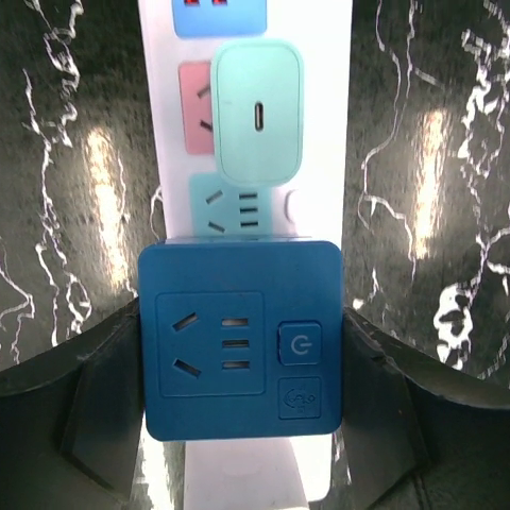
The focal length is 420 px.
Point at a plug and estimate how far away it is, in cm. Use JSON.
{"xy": [199, 18], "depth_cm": 14.8}
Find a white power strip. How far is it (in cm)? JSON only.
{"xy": [315, 26], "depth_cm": 15.3}
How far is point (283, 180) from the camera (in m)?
0.136
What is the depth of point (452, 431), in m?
0.061
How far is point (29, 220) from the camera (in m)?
0.198
